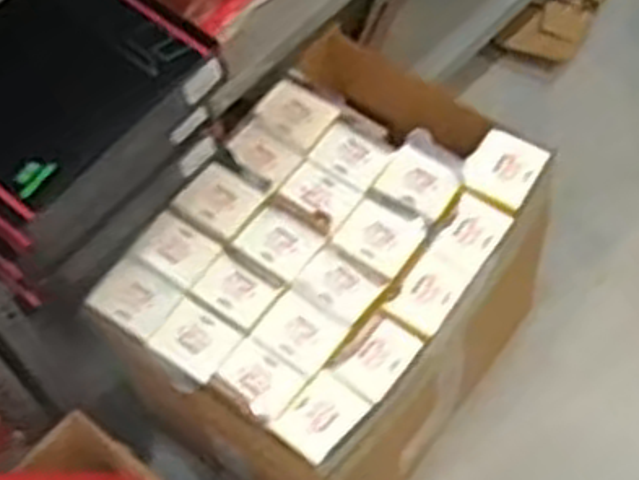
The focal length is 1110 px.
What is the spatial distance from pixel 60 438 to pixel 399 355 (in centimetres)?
38.3

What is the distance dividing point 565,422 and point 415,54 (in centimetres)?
58.0

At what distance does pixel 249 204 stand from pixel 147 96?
0.205 meters

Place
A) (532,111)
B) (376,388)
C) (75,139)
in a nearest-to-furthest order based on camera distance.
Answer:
(75,139) < (376,388) < (532,111)

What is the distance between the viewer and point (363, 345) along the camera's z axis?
1.061 m

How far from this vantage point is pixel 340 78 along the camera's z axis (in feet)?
4.177

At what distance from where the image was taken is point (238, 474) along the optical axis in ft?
4.479

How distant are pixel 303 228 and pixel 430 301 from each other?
14.9 centimetres

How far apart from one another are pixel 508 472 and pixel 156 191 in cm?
56.2

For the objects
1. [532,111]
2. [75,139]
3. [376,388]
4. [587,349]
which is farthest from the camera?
[532,111]

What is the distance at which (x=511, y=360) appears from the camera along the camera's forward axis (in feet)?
4.524

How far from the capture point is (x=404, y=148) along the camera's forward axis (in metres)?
1.150

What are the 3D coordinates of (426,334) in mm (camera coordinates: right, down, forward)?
(103, 91, 1065)

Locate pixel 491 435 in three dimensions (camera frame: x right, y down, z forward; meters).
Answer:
(0.215, 0.243, 1.373)

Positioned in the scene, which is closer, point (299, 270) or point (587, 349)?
point (299, 270)

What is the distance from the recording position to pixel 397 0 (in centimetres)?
160.3

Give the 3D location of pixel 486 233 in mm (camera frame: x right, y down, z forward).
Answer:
(168, -6, 1110)

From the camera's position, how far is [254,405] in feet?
3.386

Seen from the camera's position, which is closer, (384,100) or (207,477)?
(384,100)

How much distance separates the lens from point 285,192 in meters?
1.143

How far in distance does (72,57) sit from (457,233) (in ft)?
1.339

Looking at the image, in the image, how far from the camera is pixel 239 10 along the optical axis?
46.09 inches
